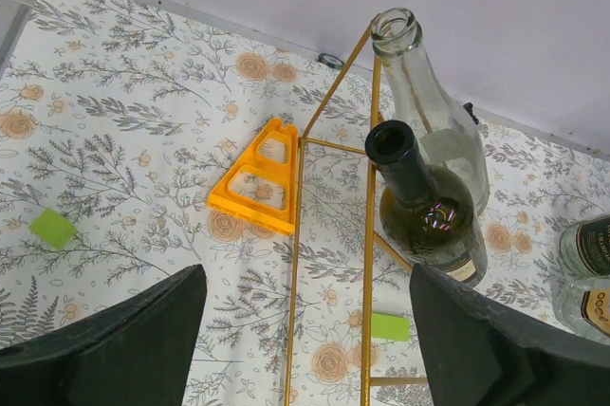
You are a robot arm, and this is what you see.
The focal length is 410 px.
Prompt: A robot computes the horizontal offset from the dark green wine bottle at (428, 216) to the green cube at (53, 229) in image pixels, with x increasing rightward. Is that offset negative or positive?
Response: negative

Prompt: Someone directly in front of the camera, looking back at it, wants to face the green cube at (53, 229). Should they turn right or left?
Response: right

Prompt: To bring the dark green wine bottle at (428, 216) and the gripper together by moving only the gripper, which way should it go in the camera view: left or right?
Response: right

